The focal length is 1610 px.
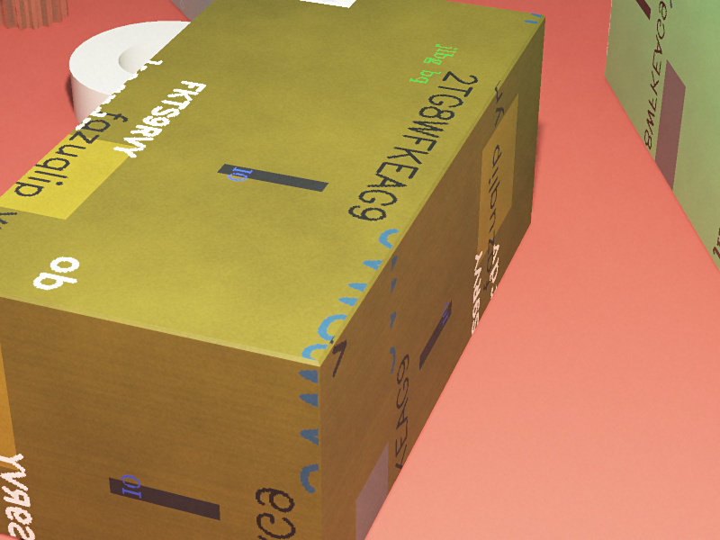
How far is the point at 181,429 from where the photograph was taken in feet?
1.206

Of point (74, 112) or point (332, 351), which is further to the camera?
point (74, 112)

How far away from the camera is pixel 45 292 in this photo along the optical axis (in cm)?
36.5

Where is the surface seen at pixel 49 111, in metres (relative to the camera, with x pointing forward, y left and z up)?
(0.606, 0.117, 0.060)

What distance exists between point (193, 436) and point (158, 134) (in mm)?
98

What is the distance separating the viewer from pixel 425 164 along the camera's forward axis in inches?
16.39

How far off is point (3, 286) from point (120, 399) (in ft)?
0.122

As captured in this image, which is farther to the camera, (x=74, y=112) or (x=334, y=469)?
(x=74, y=112)

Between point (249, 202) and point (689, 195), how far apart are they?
19.5cm

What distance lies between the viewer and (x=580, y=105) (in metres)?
0.612

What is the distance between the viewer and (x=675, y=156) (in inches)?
21.64

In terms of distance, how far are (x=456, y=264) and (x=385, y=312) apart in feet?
0.215

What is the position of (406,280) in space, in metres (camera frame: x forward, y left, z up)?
(0.398, -0.011, -0.003)

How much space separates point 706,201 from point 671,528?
5.68 inches

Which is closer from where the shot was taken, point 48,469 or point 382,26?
point 48,469

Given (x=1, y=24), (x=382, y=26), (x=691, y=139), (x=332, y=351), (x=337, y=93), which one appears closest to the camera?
(x=332, y=351)

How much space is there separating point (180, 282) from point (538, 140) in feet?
0.814

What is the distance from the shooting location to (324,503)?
36.6 centimetres

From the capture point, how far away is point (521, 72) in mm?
479

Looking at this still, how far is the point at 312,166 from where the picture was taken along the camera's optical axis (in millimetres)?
415

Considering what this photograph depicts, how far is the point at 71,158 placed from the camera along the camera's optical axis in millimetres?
418

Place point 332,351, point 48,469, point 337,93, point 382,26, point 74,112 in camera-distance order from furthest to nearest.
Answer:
1. point 74,112
2. point 382,26
3. point 337,93
4. point 48,469
5. point 332,351

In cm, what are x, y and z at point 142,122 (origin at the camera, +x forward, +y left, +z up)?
(43.5, 5.9, 4.0)
